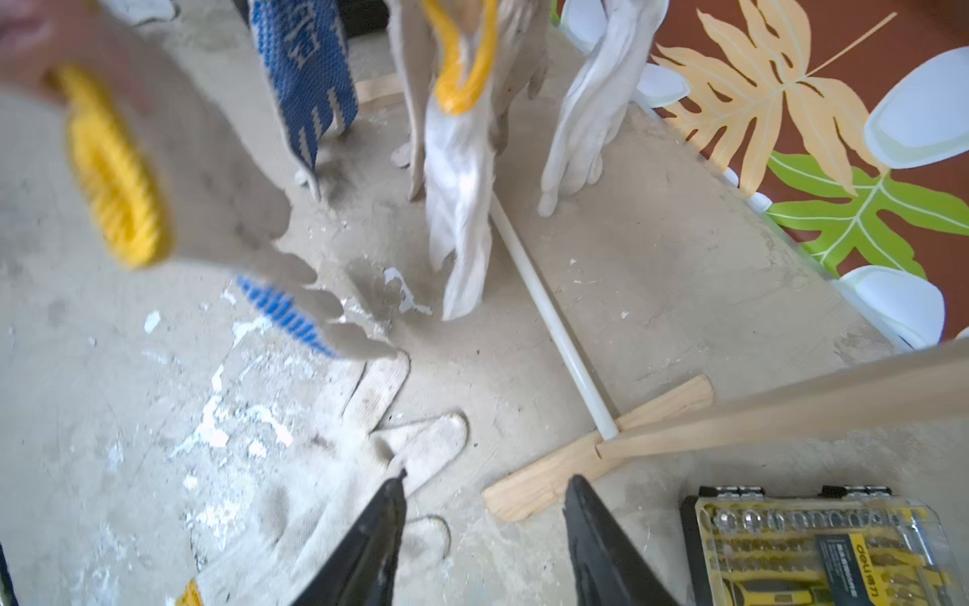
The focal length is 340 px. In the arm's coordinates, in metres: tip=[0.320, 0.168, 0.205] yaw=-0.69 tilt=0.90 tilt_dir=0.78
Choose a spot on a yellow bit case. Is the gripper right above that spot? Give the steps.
Yellow bit case: pixel (828, 550)
Where the gripper would land: (453, 477)
Gap right in the picture ≈ 0.270 m
Gap up in the picture ≈ -0.041 m
Picture right, in the arm's axes = (cos(yaw), sin(yaw)) = (cos(-0.69), sin(-0.69)) = (0.771, -0.637)
Picture up, in the arm's axes = (-sin(yaw), cos(yaw)) = (0.637, 0.771)
Move = gap right * picture right + gap up * picture up = 0.270 * (0.771, -0.637) + (-0.041) * (0.637, 0.771) = (0.182, -0.204) m
Goal = tip + move = (0.320, 0.168) + (0.182, -0.204) = (0.502, -0.036) m
Length of the move = sqrt(0.182^2 + (-0.204)^2) = 0.273 m
Lined up (within 0.02 m)? 0.273 >= 0.02, so no
